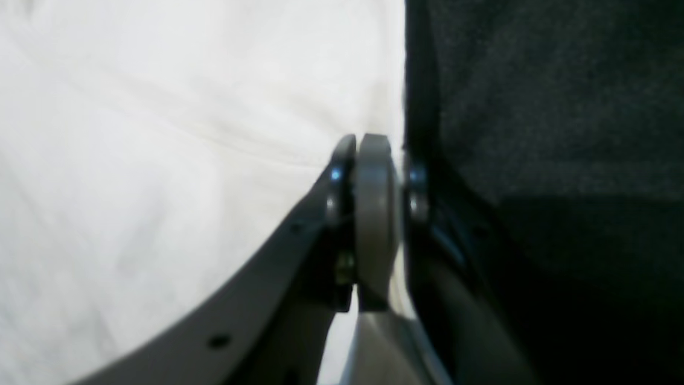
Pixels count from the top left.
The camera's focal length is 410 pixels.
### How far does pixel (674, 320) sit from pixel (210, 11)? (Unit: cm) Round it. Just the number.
16

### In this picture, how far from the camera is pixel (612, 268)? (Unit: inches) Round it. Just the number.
4

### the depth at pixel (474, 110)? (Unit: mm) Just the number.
107

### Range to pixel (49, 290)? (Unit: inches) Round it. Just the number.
8

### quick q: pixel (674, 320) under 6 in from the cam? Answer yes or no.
Yes.

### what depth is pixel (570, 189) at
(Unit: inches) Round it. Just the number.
4

